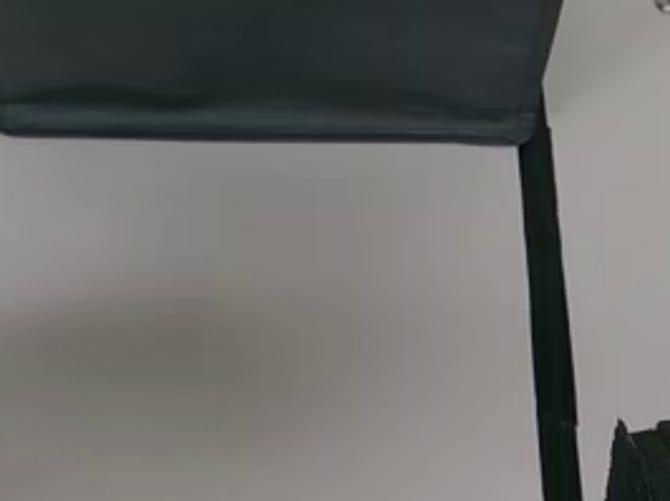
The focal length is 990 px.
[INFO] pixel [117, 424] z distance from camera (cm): 46
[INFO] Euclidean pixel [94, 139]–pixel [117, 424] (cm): 17
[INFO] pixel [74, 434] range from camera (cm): 45
